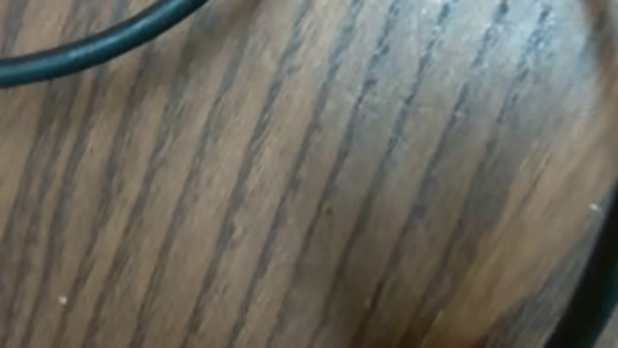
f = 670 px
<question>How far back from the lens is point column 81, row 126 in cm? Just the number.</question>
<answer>11.8</answer>
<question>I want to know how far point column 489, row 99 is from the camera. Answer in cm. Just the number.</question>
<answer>9.7</answer>
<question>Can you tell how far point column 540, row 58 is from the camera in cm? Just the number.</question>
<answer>9.5</answer>
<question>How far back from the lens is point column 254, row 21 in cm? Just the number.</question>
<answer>10.8</answer>
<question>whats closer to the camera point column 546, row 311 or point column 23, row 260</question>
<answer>point column 546, row 311</answer>
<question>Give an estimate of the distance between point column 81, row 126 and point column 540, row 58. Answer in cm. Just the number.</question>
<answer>7.5</answer>
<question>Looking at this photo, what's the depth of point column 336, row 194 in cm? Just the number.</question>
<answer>10.5</answer>
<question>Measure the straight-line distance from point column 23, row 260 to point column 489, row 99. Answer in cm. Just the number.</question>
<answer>8.3</answer>
